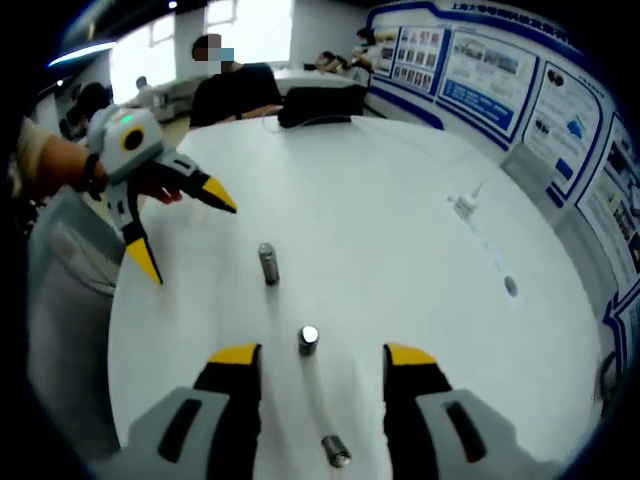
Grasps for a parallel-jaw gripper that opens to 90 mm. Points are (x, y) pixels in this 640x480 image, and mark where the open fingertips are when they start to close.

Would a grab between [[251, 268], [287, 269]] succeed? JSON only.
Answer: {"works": true}

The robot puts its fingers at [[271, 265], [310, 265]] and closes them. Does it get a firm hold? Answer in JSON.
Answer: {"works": false, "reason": "finger_hits_object"}

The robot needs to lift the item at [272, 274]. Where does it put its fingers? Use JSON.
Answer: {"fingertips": [[250, 266], [289, 267]]}

